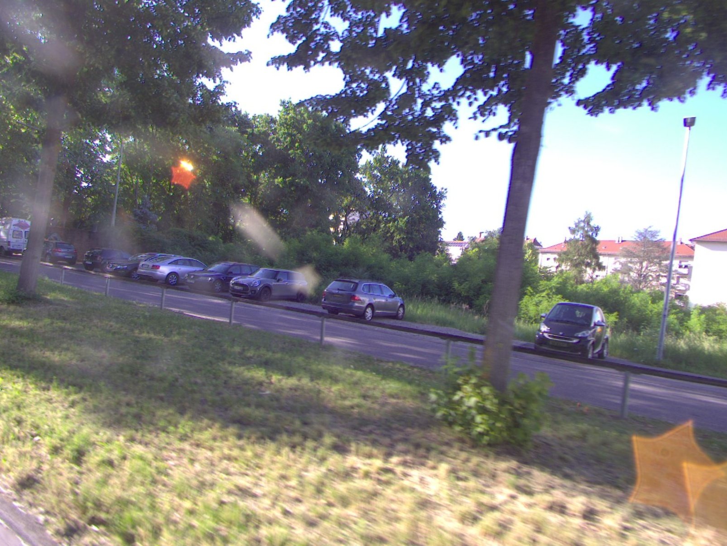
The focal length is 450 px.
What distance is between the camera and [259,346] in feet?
25.1

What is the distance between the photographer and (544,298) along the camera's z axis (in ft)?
74.4

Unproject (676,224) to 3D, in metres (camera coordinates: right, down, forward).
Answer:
(9.44, -1.40, 13.72)

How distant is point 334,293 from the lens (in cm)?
1625

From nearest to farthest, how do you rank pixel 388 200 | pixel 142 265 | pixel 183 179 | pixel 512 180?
pixel 512 180 → pixel 142 265 → pixel 183 179 → pixel 388 200

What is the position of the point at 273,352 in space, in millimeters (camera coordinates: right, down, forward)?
(-1499, 1278, 7416)

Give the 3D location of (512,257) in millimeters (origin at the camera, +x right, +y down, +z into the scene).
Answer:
(1427, -137, 4316)

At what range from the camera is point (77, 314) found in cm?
886

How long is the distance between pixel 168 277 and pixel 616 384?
1966 centimetres

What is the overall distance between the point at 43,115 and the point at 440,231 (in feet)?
233

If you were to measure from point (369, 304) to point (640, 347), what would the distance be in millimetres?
9147

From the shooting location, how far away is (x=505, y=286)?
4.34 metres

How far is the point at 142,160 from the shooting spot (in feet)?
140

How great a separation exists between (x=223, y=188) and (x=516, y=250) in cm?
4692

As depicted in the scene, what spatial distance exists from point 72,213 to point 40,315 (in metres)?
50.6

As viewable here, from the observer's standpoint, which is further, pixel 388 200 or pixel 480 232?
pixel 388 200

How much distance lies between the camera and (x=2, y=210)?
1659 inches

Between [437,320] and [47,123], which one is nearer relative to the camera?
[47,123]

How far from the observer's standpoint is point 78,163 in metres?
36.3

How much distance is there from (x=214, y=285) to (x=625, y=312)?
24333mm

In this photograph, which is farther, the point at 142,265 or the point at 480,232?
the point at 142,265

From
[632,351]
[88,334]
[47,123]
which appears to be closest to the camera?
[88,334]

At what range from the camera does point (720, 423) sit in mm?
6765
